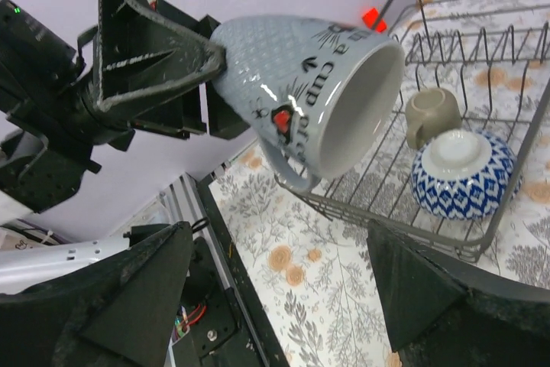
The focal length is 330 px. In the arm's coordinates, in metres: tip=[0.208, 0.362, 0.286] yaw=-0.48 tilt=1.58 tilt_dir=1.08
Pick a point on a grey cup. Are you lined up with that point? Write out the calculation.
Grey cup: at (312, 78)
Going straight down, the gripper lands at: (416, 361)
Gap right in the picture: about 0.039 m (measured in the arm's xy plane; from this camera angle, the point appears left of the landing spot)
Gap up in the picture: about 0.034 m
Picture right, in the arm's axes = (cos(yaw), sin(yaw)) = (cos(-0.48), sin(-0.48)) = (0.887, -0.462)
Picture up, in the arm's axes = (-sin(yaw), cos(yaw)) = (0.462, 0.887)
Move = gap right * picture right + gap up * picture up = 0.039 * (0.887, -0.462) + 0.034 * (0.462, 0.887) = (0.050, 0.012) m
New position = tip + move = (0.208, 0.362) + (0.050, 0.012) = (0.258, 0.374) m
Distance to move = sqrt(0.050^2 + 0.012^2) = 0.051 m
Lined up (within 0.02 m)? 0.051 >= 0.02, so no
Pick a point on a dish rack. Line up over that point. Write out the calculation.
Dish rack: at (363, 196)
Going straight down, the gripper lands at: (416, 361)
Gap right in the picture: about -0.016 m
Gap up in the picture: about 0.216 m
Picture right, in the arm's axes = (cos(yaw), sin(yaw)) = (cos(-0.48), sin(-0.48)) = (0.887, -0.462)
Picture up, in the arm's axes = (-sin(yaw), cos(yaw)) = (0.462, 0.887)
Move = gap right * picture right + gap up * picture up = -0.016 * (0.887, -0.462) + 0.216 * (0.462, 0.887) = (0.086, 0.199) m
New position = tip + move = (0.208, 0.362) + (0.086, 0.199) = (0.294, 0.561) m
Distance to move = sqrt(0.086^2 + 0.199^2) = 0.217 m
Already lined up (within 0.02 m)? 0.217 >= 0.02, so no
